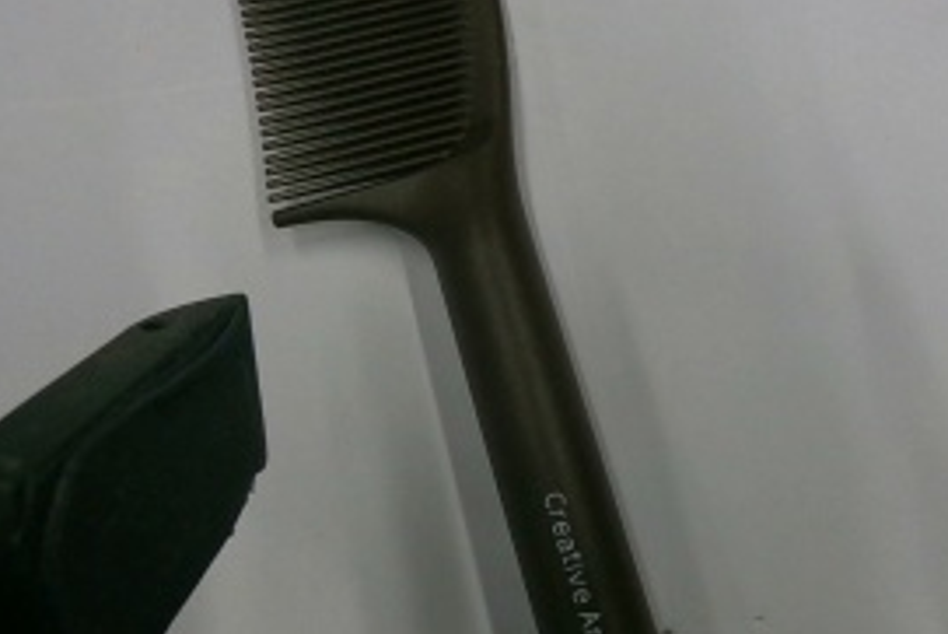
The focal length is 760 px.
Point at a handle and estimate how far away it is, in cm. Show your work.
Position in the image: (592, 614)
Opposite edges: (495, 475), (595, 444)
Size in pixels = √((595 - 495)² + (475 - 444)²) = 105 px
True size ≈ 1.8 cm
Depth = focal length · true size / size in pixels = 760 · 1.8 / 105 = 13.0 cm
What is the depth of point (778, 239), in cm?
16.1
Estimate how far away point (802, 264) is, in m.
0.160
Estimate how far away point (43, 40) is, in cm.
14.9
